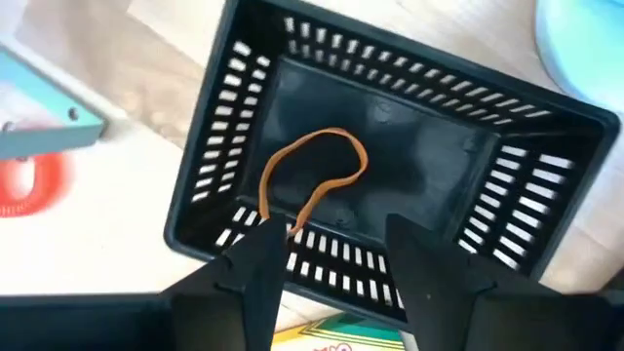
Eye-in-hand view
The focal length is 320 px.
Using depth, how far is the black basket at <546, 185> from the spot at pixel <169, 15>?
1: 12 cm
2: 20 cm
3: 35 cm
2
What's the range from the camera to the black basket at <546, 185>?
1: 23 cm
2: 14 cm
2
Which would the camera see as farther away: the spot at pixel <169, 15> or the spot at pixel <574, 178>?
1: the spot at pixel <574, 178>
2: the spot at pixel <169, 15>
2
i need the depth for the spot at pixel <151, 93>
1: 18 cm
2: 36 cm
3: 71 cm
4: 140 cm
1
Estimate the distance between the camera and the spot at pixel <414, 87>.
1: 133 cm
2: 15 cm
3: 31 cm
4: 64 cm
2
Work out how far the spot at pixel <548, 190> is from the camera's viewpoint.
1: 27 cm
2: 4 cm
3: 7 cm
4: 14 cm
4
depth of the spot at pixel <64, 292>
1: 13 cm
2: 21 cm
2
Does the spot at pixel <314, 166> fall at a range of less than 8 cm from the camera?
1: No
2: Yes
1
